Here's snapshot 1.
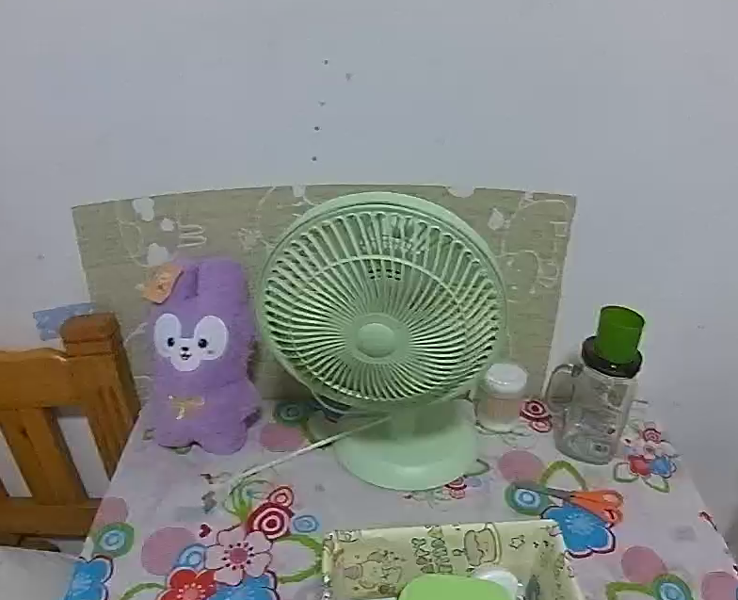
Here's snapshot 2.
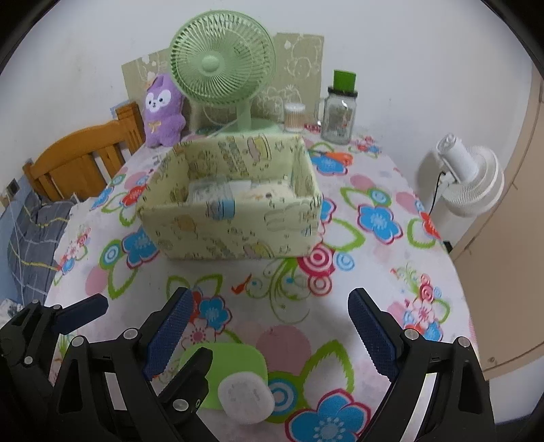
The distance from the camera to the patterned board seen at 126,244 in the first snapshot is 66.1 centimetres.
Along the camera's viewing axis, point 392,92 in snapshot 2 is 45.2 centimetres out.
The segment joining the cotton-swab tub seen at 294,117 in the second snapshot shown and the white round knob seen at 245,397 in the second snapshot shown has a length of 56.1 centimetres.
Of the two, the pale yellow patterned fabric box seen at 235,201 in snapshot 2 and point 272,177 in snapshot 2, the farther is point 272,177 in snapshot 2.
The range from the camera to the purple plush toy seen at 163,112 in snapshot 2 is 43.2 centimetres.
